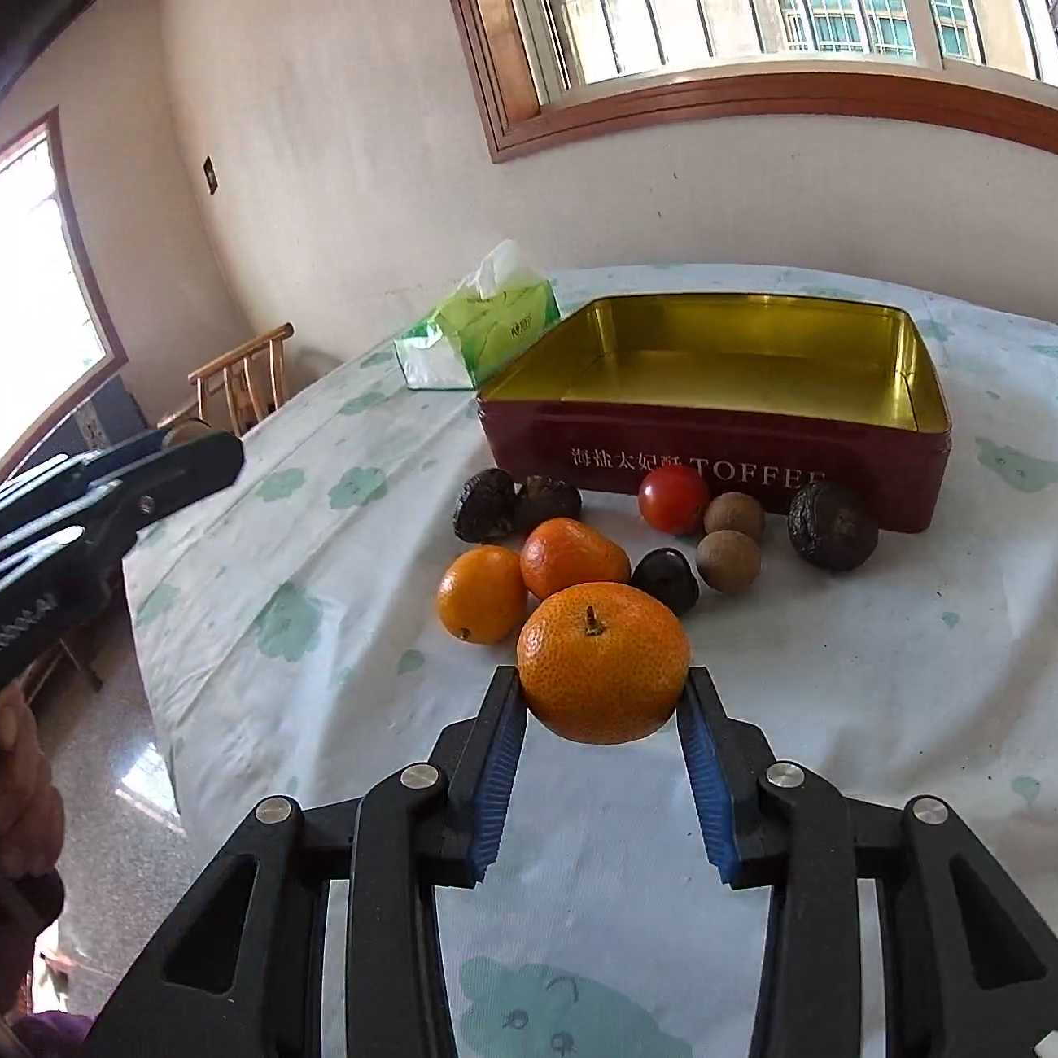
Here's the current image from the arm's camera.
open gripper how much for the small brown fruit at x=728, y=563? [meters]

0.024

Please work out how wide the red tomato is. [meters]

0.029

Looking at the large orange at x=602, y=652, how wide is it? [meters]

0.038

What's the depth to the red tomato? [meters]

0.208

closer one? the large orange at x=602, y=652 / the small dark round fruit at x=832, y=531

large orange

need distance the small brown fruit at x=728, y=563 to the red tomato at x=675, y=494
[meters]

0.042

